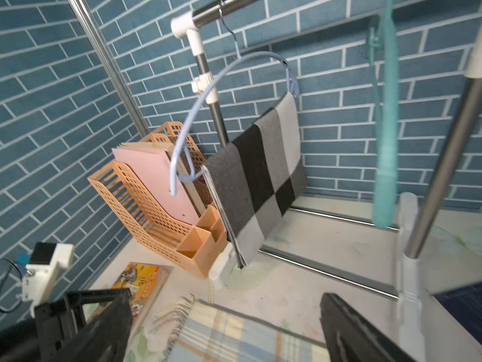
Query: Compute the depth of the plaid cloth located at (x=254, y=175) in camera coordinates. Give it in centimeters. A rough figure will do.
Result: about 41 centimeters
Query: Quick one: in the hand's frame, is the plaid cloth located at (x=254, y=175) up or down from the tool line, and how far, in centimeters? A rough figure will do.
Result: 8 centimeters down
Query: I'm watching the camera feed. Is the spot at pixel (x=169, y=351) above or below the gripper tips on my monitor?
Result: below
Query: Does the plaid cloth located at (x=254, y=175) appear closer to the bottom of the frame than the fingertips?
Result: no
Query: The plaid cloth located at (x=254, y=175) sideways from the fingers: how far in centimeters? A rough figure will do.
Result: 7 centimeters right
